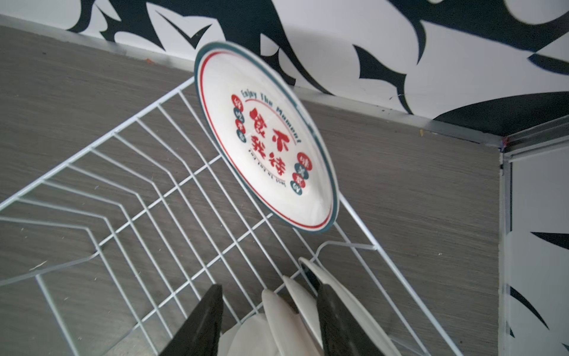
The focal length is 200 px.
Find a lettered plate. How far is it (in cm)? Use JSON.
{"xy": [261, 124], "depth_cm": 19.1}
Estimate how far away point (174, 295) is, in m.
0.282
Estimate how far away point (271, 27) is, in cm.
27.2
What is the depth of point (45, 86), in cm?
33.9
